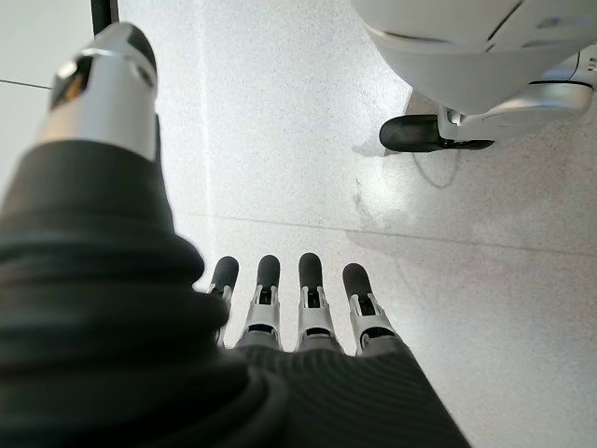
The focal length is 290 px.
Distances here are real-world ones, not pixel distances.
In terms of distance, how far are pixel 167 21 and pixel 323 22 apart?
15.89 inches

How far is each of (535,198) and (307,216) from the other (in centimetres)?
43.7

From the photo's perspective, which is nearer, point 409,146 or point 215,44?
point 409,146

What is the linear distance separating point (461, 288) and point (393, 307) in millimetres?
146

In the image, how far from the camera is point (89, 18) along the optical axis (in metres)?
0.713

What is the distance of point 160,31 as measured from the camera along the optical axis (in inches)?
30.28

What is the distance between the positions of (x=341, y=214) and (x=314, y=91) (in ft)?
0.943

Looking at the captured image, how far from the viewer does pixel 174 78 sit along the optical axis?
30.73 inches

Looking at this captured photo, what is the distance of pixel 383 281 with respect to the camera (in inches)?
26.94

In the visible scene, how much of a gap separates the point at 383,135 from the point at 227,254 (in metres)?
0.515

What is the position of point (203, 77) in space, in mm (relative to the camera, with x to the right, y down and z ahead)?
(-189, -329, 750)

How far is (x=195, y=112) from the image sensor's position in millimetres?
779

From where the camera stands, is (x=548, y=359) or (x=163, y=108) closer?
(x=548, y=359)

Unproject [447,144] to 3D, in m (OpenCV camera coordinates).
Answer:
(0.301, -0.112, 0.533)

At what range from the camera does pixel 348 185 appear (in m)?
0.673

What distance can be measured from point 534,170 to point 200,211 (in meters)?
0.751

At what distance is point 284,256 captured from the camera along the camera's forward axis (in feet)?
2.525

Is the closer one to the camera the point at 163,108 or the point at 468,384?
the point at 468,384

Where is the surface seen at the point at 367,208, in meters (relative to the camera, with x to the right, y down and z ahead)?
(0.202, 0.004, 0.668)

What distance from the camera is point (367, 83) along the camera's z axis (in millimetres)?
619

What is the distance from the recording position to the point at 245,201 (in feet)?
2.553
